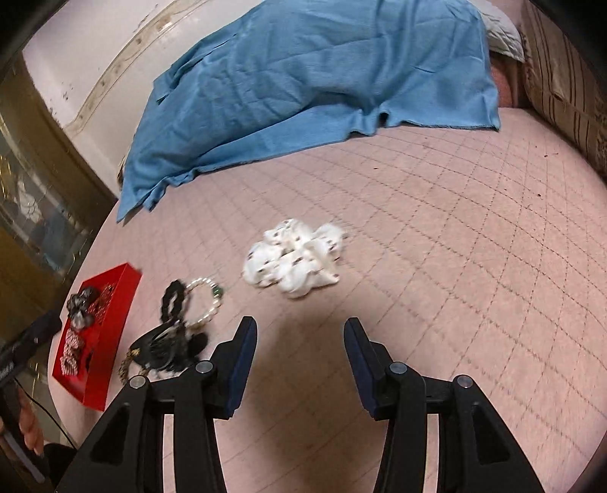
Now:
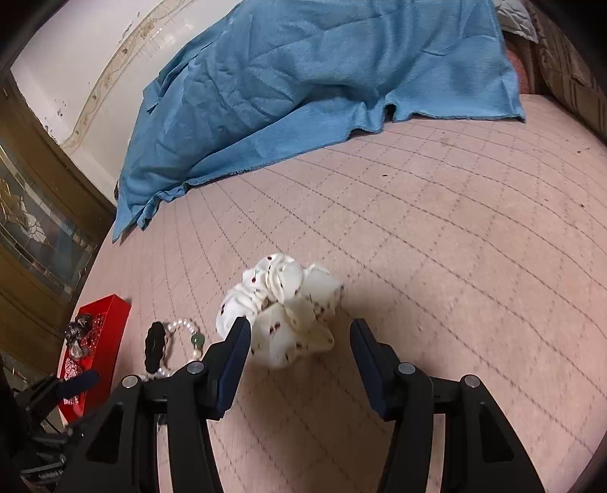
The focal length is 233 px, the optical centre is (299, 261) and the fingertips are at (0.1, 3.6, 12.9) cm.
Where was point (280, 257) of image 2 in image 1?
[295, 221]
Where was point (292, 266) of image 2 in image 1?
[305, 226]
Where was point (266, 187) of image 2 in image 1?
[276, 174]
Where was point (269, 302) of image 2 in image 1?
[287, 252]
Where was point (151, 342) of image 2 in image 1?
[168, 299]
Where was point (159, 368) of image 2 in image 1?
[177, 320]
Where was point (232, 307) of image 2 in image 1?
[258, 254]
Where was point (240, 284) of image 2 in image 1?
[261, 241]
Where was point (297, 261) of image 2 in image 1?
[308, 225]
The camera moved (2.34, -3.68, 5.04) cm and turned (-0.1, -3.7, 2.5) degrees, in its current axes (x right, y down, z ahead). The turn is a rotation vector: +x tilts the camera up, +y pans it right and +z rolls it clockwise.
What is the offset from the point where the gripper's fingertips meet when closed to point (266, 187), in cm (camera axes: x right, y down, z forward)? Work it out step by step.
In image 1: (276, 174)
Lens distortion: small
Without the rotation = (276, 174) rotated by (0.1, 3.7, -2.5) degrees = (287, 175)
Disparity in x = 287 - 266 = 21 px
Pixels from centre = 287 - 299 = -12 px
Depth = (focal length × move right - pixels from centre × move ahead) / disparity = (233 × 2.34 - (-12) × 5.04) / 21 = (545.22 - (-60.48)) / 21 = 605.7 / 21 = 28.8 cm
Right of the camera ≈ -4.3 cm
Down from the camera ≈ -9.6 cm
Offset = (right, down, depth) - fingertips = (-4.3, -9.6, 28.8) - (0.1, 3.6, 12.9) = (-4.4, -13.2, 15.9) cm
Between the fingers? no
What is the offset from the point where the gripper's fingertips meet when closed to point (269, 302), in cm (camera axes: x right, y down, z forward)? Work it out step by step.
In image 1: (287, 252)
Lens distortion: small
Without the rotation = (287, 252) rotated by (0.1, 3.7, -2.5) degrees = (302, 252)
Disparity in y = 252 - 302 = -50 px
Pixels from centre = 252 - 261 = -9 px
Depth = (focal length × move down - pixels from centre × move ahead) / disparity = (233 × (-3.68) - (-9) × 5.04) / (-50) = (-857.44 - (-45.36)) / (-50) = -812.08 / (-50) = 16.2 cm
Right of the camera = (x - centre x) × depth / focal length = (269 - 299) × 16.2 / 233 = -2.1 cm
Down from the camera = (y - centre y) × depth / focal length = (302 - 261) × 16.2 / 233 = 2.9 cm
Offset = (right, down, depth) - fingertips = (-2.1, 2.9, 16.2) - (0.1, 3.6, 12.9) = (-2.2, -0.7, 3.3) cm
Between the fingers? no
